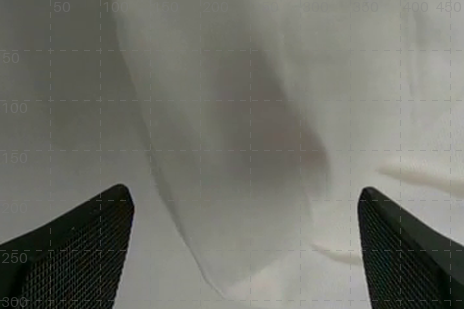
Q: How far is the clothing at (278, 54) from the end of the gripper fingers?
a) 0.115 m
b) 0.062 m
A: b
